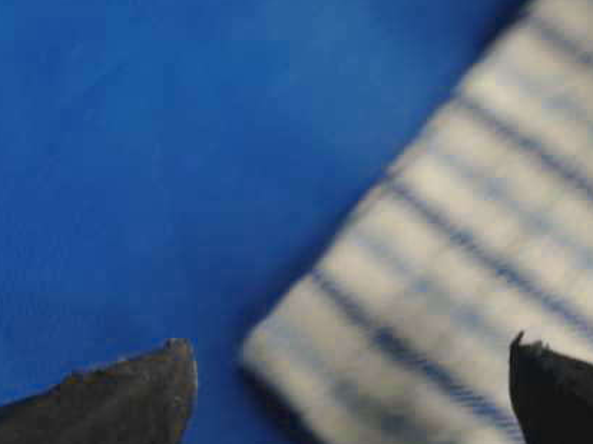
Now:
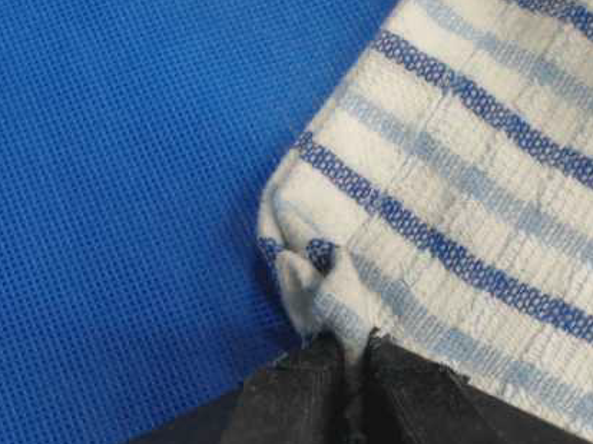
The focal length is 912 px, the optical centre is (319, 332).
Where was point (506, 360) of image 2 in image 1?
hidden
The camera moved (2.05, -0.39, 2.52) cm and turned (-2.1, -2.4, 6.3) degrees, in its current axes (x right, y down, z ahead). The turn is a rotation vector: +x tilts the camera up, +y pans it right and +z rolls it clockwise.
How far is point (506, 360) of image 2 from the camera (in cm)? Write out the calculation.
Same point in image 1: hidden, so can't triangulate
Depth ≈ 16.5 cm
